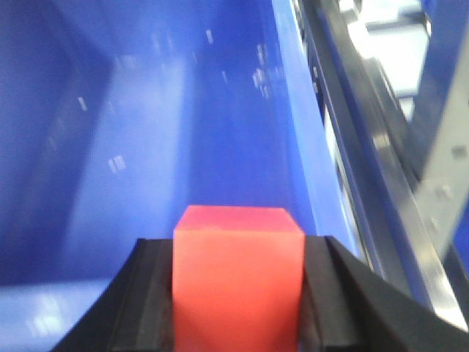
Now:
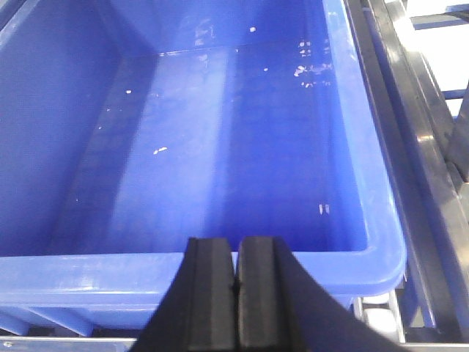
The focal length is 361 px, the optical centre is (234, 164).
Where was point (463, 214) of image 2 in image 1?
[419, 213]
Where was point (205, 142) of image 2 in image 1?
[163, 151]
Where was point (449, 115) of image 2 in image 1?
[403, 117]
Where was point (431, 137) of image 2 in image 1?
[385, 138]
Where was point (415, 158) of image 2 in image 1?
[372, 159]
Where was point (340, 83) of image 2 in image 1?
[290, 86]
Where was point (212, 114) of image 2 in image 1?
[171, 122]
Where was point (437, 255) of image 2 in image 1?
[397, 255]
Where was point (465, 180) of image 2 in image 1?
[419, 178]
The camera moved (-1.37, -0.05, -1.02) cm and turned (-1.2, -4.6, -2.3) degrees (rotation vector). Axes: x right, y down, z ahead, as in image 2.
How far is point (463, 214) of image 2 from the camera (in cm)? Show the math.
Match in image 1: (419, 213)
Lens distortion: small
Corrected for the turn = (419, 213) rotated by (1.2, 4.6, 2.3) degrees = (455, 216)
Disparity in x = 455 − 463 = -8 px, too small to triangulate
Estimated depth ≈ 33.5 cm
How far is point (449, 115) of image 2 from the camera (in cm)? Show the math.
Match in image 1: (403, 117)
Lens distortion: small
Corrected for the turn = (403, 117) rotated by (1.2, 4.6, 2.3) degrees = (442, 115)
Disparity in x = 442 − 449 = -7 px, too small to triangulate
Estimated depth ≈ 44.2 cm
